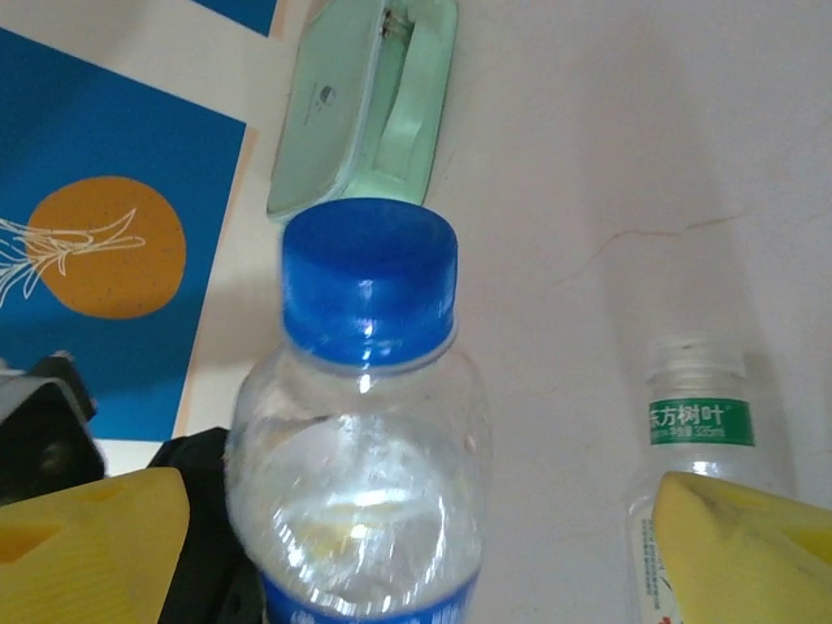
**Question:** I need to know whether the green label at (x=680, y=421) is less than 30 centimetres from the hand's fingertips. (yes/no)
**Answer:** Yes

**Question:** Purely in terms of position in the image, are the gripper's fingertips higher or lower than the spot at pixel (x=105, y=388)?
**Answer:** Lower

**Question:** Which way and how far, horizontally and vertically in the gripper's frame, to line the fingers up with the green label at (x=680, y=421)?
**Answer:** 11.0 centimetres to the right and 6.5 centimetres down

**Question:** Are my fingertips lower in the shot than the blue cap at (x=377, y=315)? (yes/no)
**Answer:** Yes

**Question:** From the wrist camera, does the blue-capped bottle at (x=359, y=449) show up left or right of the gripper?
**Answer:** Left

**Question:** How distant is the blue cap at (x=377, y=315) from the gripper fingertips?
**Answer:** 3.8 centimetres

